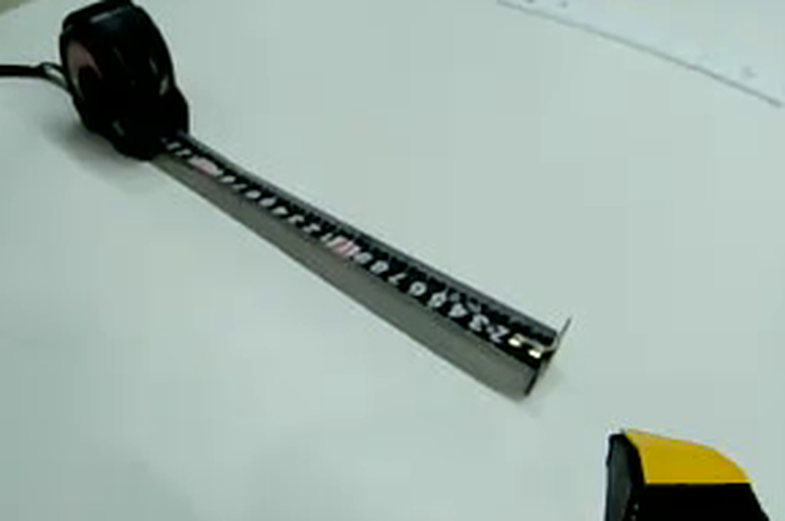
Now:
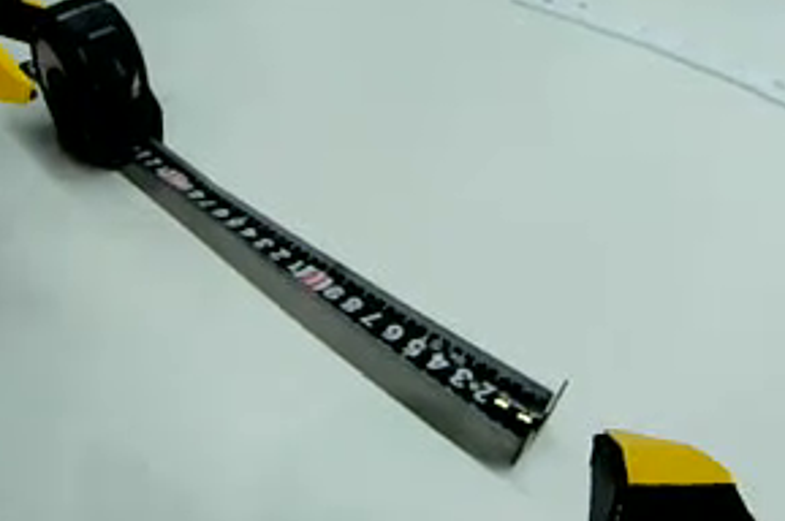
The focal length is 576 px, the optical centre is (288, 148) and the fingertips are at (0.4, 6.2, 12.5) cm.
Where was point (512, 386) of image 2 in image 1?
[523, 328]
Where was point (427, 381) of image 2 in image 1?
[449, 327]
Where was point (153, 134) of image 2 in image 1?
[180, 127]
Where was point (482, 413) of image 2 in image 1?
[499, 350]
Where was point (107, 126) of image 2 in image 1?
[136, 121]
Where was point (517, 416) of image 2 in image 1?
[528, 352]
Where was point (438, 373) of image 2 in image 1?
[459, 319]
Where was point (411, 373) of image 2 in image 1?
[434, 321]
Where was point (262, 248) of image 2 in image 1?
[293, 223]
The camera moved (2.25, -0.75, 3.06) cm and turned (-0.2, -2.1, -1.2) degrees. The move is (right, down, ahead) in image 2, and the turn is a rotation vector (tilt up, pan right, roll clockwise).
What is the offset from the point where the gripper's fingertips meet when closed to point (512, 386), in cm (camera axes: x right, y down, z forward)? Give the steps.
Same point in image 1: (523, 328)
Lens distortion: too large to triangulate
Depth by eye ≈ 16.7 cm
Right of the camera ≈ 7.3 cm
Down from the camera ≈ 7.8 cm
From the fingertips = (right, down, depth) − fingertips = (7.3, 7.8, 16.7) − (0.4, 6.2, 12.5) = (6.9, 1.6, 4.2) cm
Would the fingertips close on that exact spot? no
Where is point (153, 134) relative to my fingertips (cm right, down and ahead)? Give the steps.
Same point in image 1: (180, 127)
Lens distortion: small
With the camera's turn undone = (180, 127) rotated by (0.2, 2.1, 1.2) degrees = (202, 123)
Shift in x = 202 − 153 = 49 px
Pixels from centre = 202 − 288 = -86 px
Depth = (focal length × move right − pixels from centre × move ahead) ÷ shift = (576 × 2.25 − (-86) × 3.06) ÷ 49 = (1296 − (-263.16)) ÷ 49 = 1559.16 ÷ 49 = 31.8 cm
Right of the camera = (x − centre x) × depth ÷ focal length = (153 − 288) × 31.8 ÷ 576 = -7.5 cm
Down from the camera = (y − centre y) × depth ÷ focal length = (134 − 148) × 31.8 ÷ 576 = -0.8 cm
From the fingertips = (right, down, depth) − fingertips = (-7.5, -0.8, 31.8) − (0.4, 6.2, 12.5) = (-7.9, -7.0, 19.3) cm
Would the fingertips close on that exact spot? no
